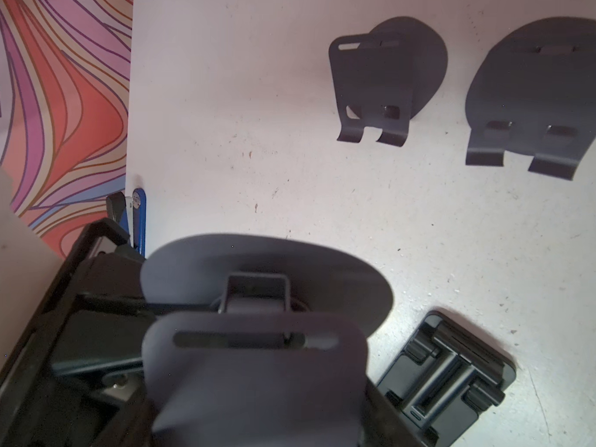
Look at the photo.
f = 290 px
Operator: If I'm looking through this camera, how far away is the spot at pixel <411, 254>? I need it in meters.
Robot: Roughly 0.294 meters from the viewpoint.
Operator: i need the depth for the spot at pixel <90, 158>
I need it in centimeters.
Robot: The spot at pixel <90, 158> sits about 52.8 centimeters away.
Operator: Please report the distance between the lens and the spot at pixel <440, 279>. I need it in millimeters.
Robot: 284 millimeters from the camera.
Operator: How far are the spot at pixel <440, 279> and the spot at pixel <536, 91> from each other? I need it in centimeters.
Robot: Around 15.4 centimeters, point to point.
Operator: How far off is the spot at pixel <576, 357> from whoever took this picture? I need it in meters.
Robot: Close to 0.246 meters.
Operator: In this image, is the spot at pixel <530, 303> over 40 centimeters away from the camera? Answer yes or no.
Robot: No.
